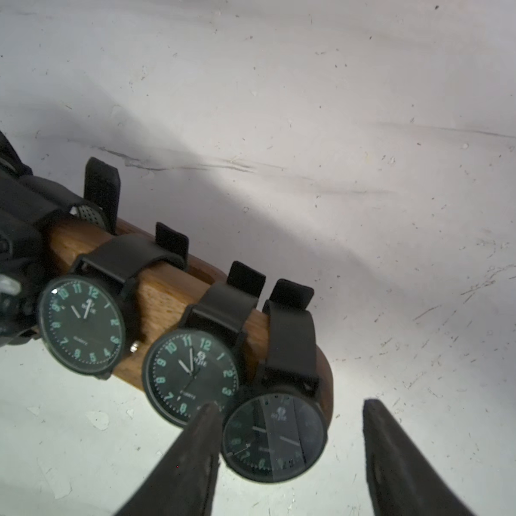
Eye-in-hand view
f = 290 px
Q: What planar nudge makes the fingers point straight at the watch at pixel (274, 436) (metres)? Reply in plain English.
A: Approximately 0.006 meters left and 0.014 meters down.
